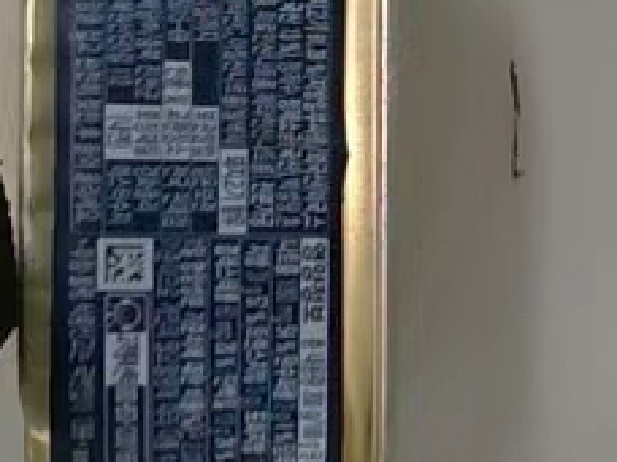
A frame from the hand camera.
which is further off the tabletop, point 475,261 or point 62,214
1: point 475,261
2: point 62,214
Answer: 2
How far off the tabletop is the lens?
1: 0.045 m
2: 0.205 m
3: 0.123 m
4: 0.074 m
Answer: 2
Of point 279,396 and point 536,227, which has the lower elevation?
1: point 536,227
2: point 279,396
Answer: 1
